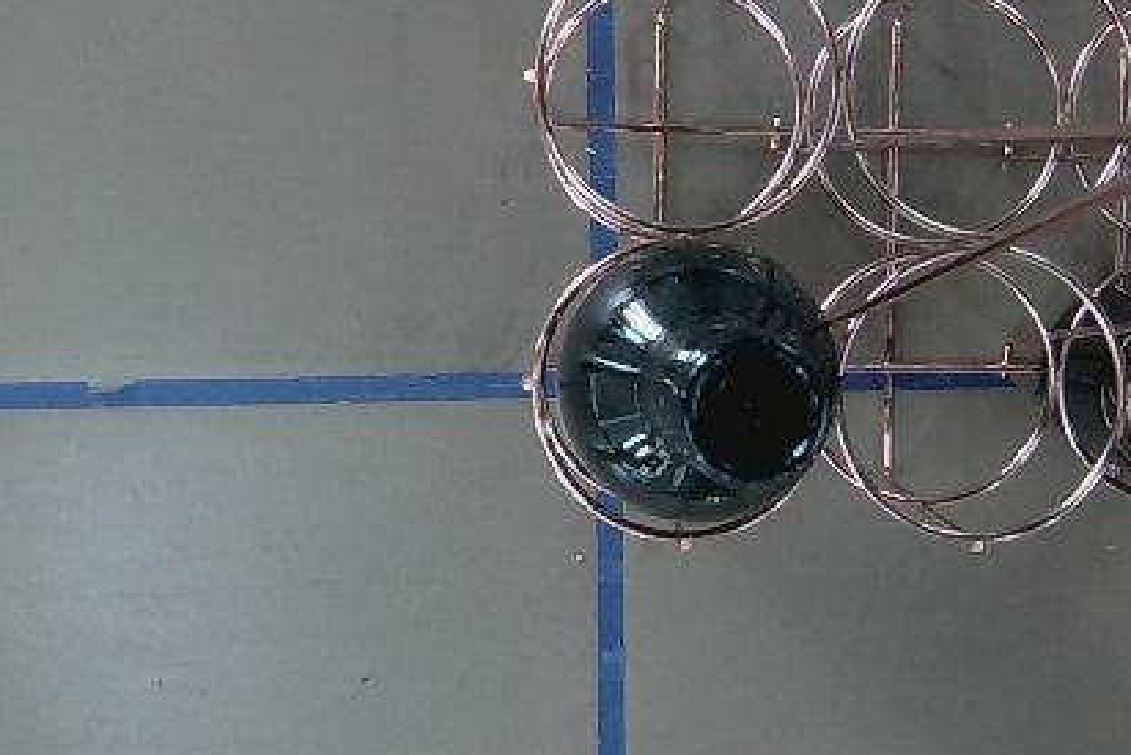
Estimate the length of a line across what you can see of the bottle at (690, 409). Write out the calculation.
True span ≈ 6.8 cm
Opposite edges: (667, 516), (727, 248)
Apparent span = √((727 − 667)² + (516 − 248)²) = 275 px
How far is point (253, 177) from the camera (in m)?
0.46
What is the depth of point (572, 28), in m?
0.44
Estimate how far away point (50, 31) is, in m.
0.45
